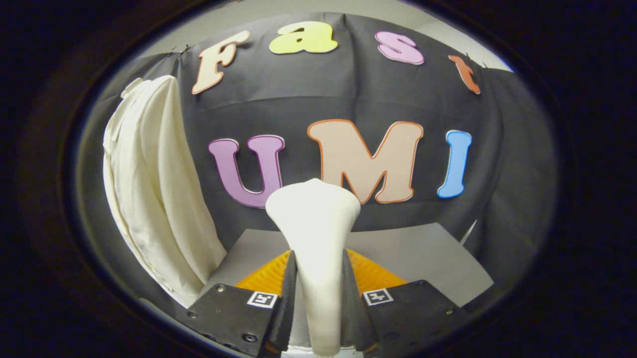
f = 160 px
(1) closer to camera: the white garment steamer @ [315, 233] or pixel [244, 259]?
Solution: The white garment steamer @ [315, 233]
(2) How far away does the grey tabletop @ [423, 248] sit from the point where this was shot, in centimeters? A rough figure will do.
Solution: Roughly 31 cm
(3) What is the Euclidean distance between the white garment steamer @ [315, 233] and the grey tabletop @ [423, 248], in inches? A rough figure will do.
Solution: Roughly 14 in
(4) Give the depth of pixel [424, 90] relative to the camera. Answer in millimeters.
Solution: Roughly 352 mm
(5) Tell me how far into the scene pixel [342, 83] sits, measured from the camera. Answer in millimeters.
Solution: Roughly 370 mm
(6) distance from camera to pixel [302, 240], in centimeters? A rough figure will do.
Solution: Roughly 13 cm
